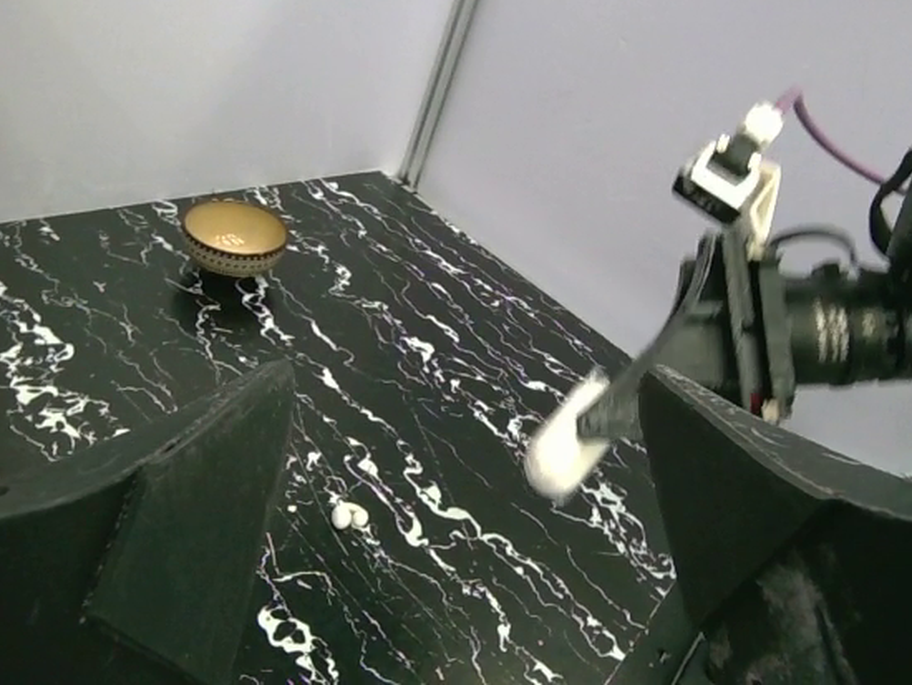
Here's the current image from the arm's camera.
How wide is the gold bowl where the fingers would close on it?
Roughly 102 mm
So which is further, the gold bowl or the white blob @ (561, 460)?
The gold bowl
